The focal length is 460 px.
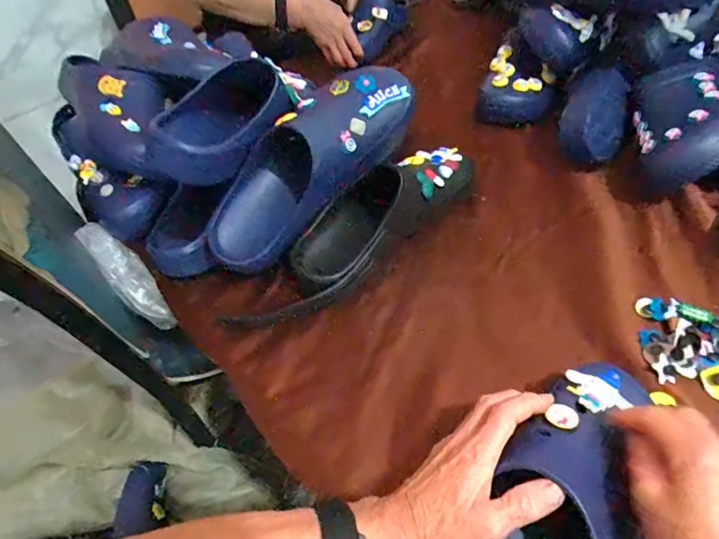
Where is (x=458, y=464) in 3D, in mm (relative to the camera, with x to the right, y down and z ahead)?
(71, 138, 324)

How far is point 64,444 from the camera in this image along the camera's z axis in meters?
0.912

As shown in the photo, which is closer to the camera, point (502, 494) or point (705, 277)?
point (502, 494)

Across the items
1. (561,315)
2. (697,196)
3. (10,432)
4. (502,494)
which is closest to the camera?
(502,494)

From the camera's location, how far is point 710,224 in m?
0.536

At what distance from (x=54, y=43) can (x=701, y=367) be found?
1.665 metres

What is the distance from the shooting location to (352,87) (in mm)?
542

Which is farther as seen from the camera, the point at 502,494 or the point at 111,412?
the point at 111,412

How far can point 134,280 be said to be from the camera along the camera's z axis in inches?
24.16

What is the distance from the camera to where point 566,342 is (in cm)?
47.3

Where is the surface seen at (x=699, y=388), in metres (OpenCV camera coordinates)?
(0.324, 0.113, 0.429)

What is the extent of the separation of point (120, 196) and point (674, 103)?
0.734 meters

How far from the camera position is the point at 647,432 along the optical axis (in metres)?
0.305

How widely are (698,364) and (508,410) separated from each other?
23.8 cm

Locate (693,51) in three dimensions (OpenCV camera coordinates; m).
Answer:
(0.445, -0.289, 0.600)

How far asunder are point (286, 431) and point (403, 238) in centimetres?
25.6

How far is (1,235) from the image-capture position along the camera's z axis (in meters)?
0.487

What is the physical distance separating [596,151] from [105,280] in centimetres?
69.0

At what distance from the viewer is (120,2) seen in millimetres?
1239

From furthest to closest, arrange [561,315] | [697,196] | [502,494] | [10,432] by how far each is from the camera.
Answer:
[10,432] → [697,196] → [561,315] → [502,494]

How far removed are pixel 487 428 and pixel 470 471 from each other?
0.033m

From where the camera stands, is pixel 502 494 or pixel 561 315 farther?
pixel 561 315

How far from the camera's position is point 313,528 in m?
0.301
